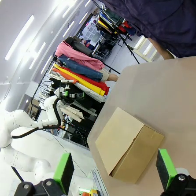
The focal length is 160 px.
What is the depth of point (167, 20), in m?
0.438
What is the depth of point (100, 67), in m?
2.160
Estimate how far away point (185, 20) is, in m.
0.411
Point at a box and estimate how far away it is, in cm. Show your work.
Location: (127, 149)
Edge pixels: (108, 174), (141, 121)
Span in the image = √((141 − 108)² + (174 − 121)²) = 62 px
Physical span ≈ 18.0 cm
Depth = focal length × physical span ÷ span in the image = 160 × 18.0 ÷ 62 = 46.5 cm
